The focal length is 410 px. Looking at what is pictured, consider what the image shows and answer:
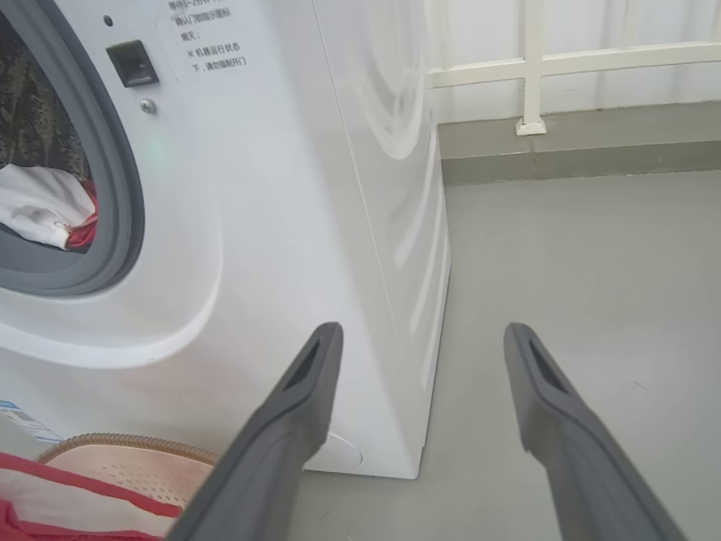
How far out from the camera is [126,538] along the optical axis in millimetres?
351

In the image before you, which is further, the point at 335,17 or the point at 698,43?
the point at 698,43

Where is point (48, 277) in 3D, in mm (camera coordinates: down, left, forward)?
(8, 279, 394)

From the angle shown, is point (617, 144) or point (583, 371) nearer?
point (583, 371)

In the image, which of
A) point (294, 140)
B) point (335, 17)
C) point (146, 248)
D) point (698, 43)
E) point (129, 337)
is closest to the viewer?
point (294, 140)

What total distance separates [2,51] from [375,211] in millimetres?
625

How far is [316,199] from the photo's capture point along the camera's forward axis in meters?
0.247

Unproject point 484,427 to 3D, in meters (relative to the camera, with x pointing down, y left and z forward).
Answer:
(0.209, -0.163, 0.514)

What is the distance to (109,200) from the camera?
30.9cm

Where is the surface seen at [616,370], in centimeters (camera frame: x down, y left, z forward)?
(14.1, -36.2, 53.1)

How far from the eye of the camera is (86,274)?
0.371 m

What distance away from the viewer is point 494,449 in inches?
19.20

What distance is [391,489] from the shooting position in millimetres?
481

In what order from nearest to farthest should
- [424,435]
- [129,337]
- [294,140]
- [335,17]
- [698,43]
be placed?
[294,140] → [335,17] → [129,337] → [424,435] → [698,43]

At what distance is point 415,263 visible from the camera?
46.8 cm

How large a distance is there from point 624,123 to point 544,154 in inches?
10.04

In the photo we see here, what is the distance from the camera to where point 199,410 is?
0.449 metres

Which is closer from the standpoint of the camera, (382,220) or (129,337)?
(382,220)

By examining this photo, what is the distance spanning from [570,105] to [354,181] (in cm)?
111.5

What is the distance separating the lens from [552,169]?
98.8cm

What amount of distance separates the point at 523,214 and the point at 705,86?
666mm

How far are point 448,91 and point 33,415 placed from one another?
1.145m
